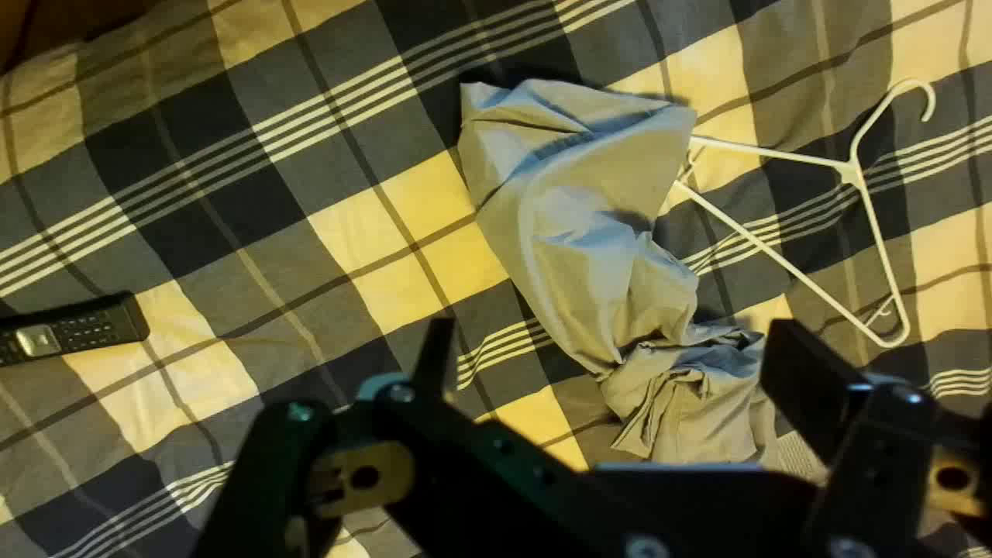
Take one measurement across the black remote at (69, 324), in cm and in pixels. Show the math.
True size ≈ 5.1 cm
Endpoints: (66, 305), (75, 353)
Size in pixels = √((75 - 66)² + (353 - 305)²) = 49 px
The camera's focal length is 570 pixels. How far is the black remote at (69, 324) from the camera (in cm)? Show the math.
Distance = focal length · true size / size in pixels = 570 · 5.1 / 49 = 59.3 cm
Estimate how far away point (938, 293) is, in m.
0.673
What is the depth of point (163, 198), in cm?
55.9
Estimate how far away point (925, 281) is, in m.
0.668
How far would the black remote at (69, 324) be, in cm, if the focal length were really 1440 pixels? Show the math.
Distance = focal length · true size / size in pixels = 1440 · 5.1 / 49 = 149.9 cm
